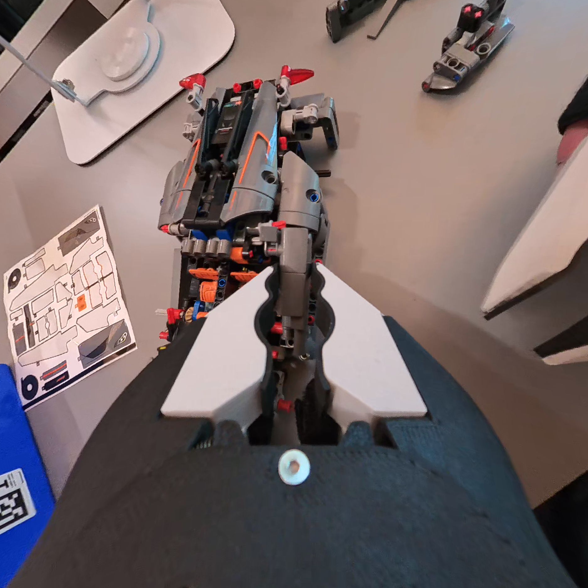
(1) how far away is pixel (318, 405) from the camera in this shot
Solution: Close to 16.5 centimeters.
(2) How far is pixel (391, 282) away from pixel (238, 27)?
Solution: About 29.0 centimeters.
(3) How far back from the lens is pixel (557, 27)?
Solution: Roughly 16.2 centimeters.
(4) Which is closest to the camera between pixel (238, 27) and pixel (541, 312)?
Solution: The closer one is pixel (541, 312).
